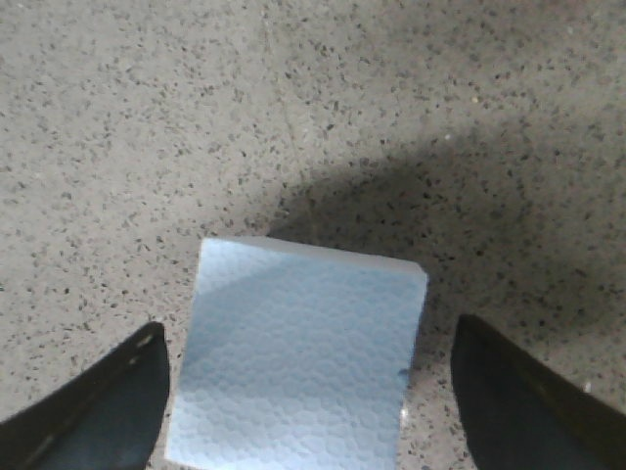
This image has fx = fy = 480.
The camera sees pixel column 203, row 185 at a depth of 194 mm.
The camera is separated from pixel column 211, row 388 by 127 mm.
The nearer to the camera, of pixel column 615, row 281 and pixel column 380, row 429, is pixel column 380, row 429.
